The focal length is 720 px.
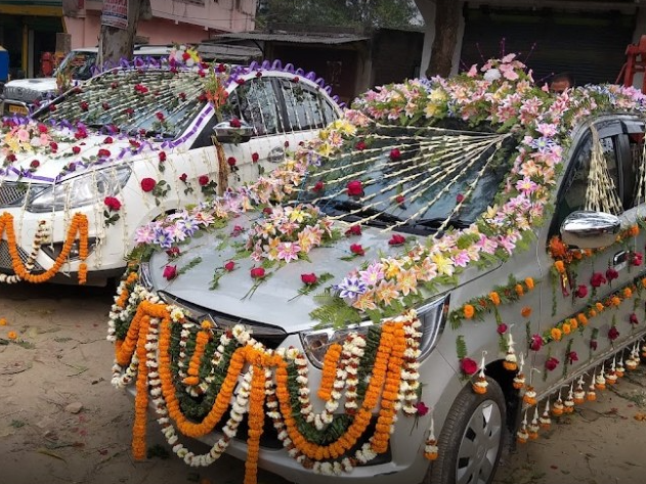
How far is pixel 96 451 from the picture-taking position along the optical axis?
3760 millimetres

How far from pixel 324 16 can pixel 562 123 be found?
127ft

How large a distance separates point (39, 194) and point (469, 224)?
3.21 meters

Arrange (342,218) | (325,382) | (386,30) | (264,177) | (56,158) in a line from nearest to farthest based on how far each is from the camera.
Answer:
(325,382) < (342,218) < (264,177) < (56,158) < (386,30)

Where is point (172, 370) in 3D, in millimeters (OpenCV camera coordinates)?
(-670, 574, 3226)

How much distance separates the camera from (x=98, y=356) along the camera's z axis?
4.93 metres

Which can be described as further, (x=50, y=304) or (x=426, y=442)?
(x=50, y=304)

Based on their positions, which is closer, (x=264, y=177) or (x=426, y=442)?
(x=426, y=442)

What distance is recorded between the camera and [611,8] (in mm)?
13760

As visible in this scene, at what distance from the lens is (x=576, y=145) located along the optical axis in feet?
12.7

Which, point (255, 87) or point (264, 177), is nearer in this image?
point (264, 177)

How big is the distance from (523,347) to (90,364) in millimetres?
2871

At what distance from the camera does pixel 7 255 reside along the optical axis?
5273 millimetres

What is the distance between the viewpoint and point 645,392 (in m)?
4.94

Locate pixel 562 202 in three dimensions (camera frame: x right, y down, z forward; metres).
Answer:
(1.23, -0.21, 3.68)

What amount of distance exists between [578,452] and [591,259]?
3.63 feet

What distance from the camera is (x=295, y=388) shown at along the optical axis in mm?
2858

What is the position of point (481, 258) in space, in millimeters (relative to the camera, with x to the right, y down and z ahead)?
(716, 74, 3241)

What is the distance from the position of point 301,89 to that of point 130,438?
4.53 m

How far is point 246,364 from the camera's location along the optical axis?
2935mm

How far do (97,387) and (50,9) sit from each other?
898 inches

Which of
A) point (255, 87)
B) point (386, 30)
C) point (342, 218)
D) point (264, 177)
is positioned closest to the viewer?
point (342, 218)

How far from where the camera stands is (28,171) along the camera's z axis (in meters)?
5.32
